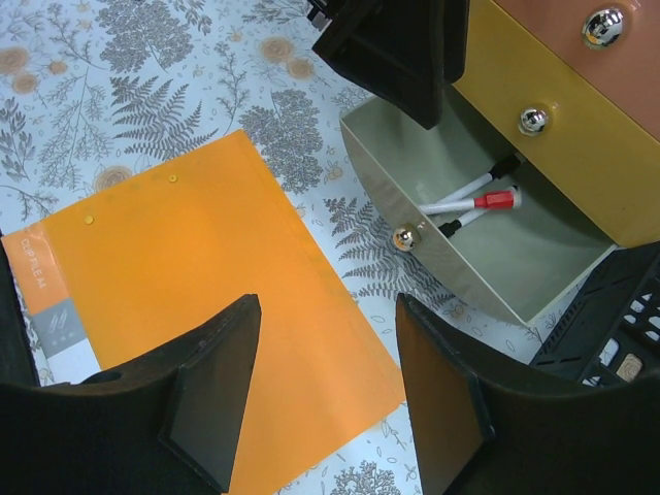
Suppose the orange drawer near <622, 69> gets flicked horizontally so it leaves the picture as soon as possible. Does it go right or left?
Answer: Right.
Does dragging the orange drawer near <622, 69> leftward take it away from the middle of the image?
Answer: No.
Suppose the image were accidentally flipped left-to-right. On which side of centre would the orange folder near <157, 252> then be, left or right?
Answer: Right.
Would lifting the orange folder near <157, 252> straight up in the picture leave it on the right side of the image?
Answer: No.
